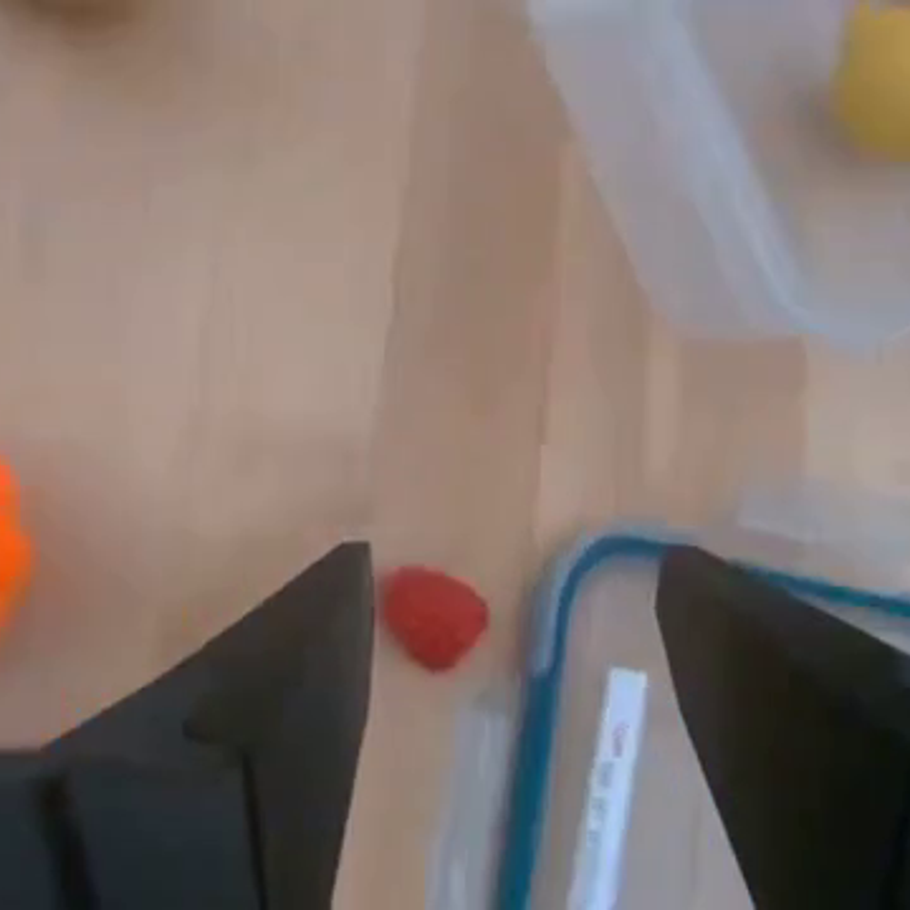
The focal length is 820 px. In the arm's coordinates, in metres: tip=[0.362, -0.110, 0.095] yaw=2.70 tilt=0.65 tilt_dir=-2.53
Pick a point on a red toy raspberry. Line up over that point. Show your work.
Red toy raspberry: at (433, 607)
Spot straight below the gripper: (316, 596)
Error right in the picture ≈ 0.027 m
Error up in the picture ≈ -0.003 m
Picture right, in the arm's axes = (cos(yaw), sin(yaw)) = (cos(2.70), sin(2.70)) = (-0.904, 0.427)
Picture up, in the arm's axes = (-sin(yaw), cos(yaw)) = (-0.427, -0.904)
Move = error right × picture right + error up × picture up = 0.027 × (-0.904, 0.427) + (-0.003) × (-0.427, -0.904) = (-0.023, 0.014) m
Goal = tip + move = (0.362, -0.110) + (-0.023, 0.014) = (0.339, -0.096) m
Distance to move = √((-0.023)² + 0.014²) = 0.027 m
Lined up already (within 0.02 m)? 0.027 ≥ 0.02, so no
